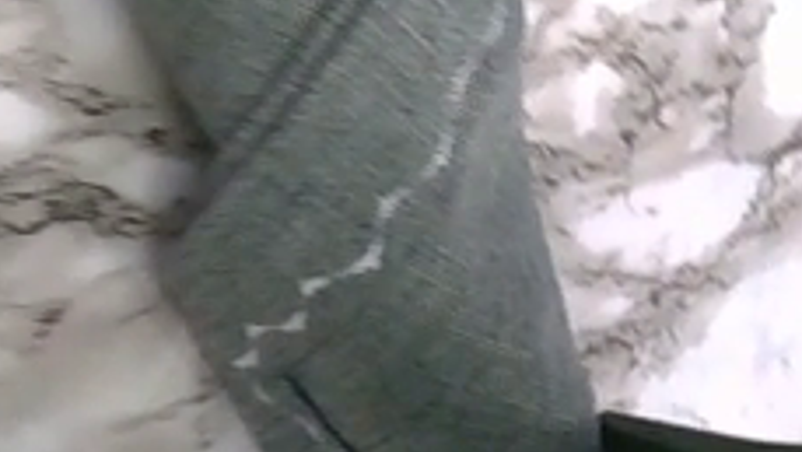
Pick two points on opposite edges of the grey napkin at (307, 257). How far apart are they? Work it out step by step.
Real size ≈ 6.7 cm
Edge pixels: (170, 288), (535, 206)
Size in pixels = √((535 - 170)² + (288 - 206)²) = 374 px
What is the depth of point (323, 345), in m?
0.237
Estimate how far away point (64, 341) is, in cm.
23.5
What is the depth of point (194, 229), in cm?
23.1
